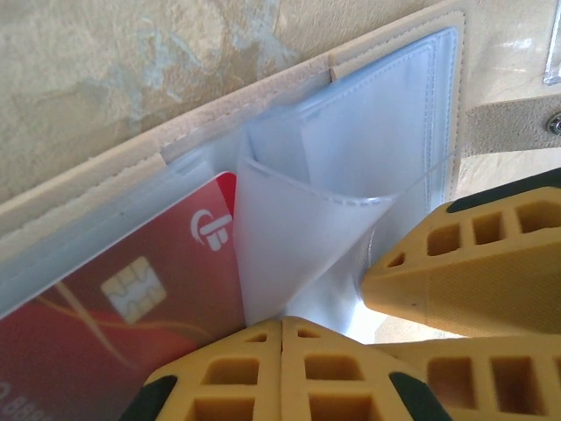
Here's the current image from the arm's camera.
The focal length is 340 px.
Prompt: Could you estimate how far the card holder at <330, 160> is from the camera? (in inches)
Response: That's 3.3 in.

Prompt: Could you estimate how far the red VIP credit card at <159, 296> is from the camera? (in inches)
Response: That's 2.5 in.

Prompt: In order to align with the card holder at <330, 160>, should the arm translate left or right?
Response: Right, I think.

Prompt: The red VIP credit card is the target. How far do I shift sideways and vertically to align? (in inches)
Response: Correction is 0.9 in to the left and 1.1 in up.

